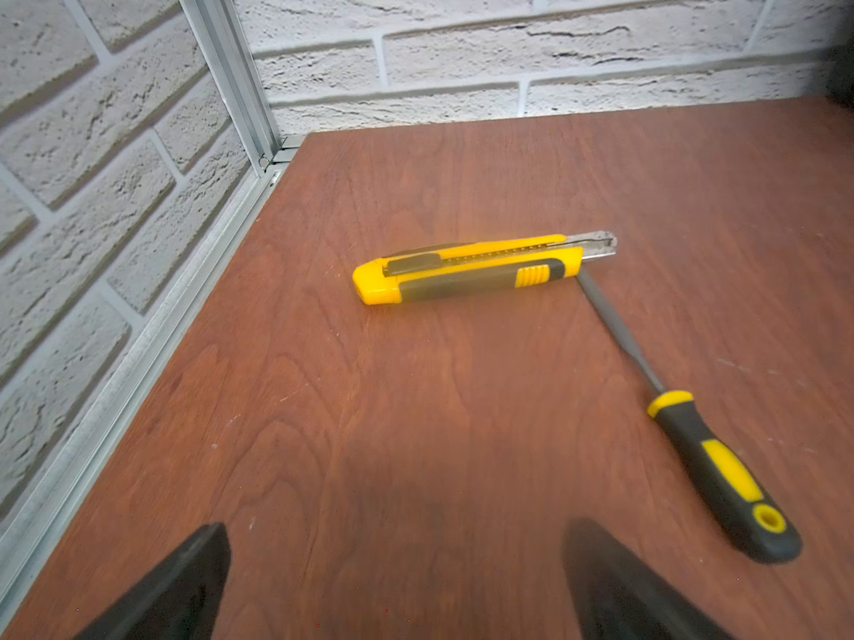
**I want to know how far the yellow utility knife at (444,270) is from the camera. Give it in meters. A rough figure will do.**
Roughly 0.22 m.

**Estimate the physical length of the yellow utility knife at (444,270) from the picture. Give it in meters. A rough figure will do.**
Maybe 0.16 m.

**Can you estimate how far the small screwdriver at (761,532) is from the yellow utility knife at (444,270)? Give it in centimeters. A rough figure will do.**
About 17 cm.

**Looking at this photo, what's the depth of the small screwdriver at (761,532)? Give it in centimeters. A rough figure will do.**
It's 12 cm away.

